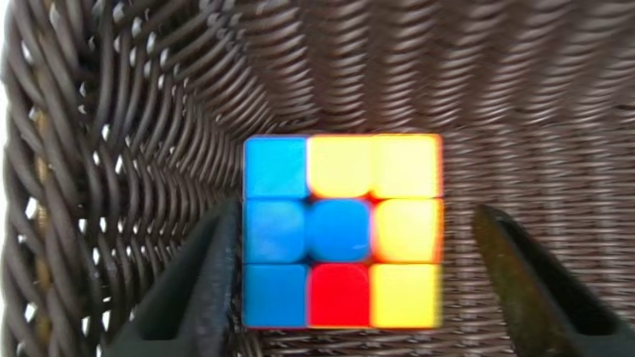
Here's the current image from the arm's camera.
**Question:** Give me the range from the camera to the multicoloured puzzle cube. Use mm.
**Answer:** 120 mm

**Question:** how wide is the multicoloured puzzle cube, more than 30 mm? Return a boolean.
**Answer:** True

